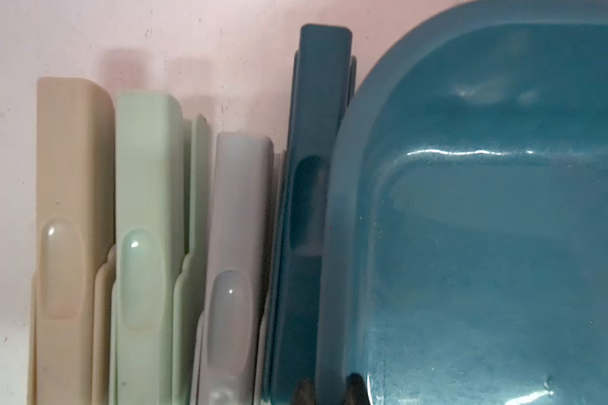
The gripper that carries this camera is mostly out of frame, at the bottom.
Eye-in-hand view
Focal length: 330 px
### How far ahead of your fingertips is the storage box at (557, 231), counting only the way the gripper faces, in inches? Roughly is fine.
Roughly 3 in

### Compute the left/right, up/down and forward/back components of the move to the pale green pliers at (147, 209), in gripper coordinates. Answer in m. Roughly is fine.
Left: 0.06 m, up: 0.04 m, forward: 0.04 m

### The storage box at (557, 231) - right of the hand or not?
Yep

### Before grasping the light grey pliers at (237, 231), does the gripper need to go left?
Yep

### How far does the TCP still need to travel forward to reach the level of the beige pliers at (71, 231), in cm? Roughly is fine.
Roughly 4 cm

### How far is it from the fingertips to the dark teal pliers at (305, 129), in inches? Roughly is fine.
Roughly 3 in

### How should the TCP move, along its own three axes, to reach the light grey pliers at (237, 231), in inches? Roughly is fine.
Left: 1 in, up: 1 in, forward: 2 in

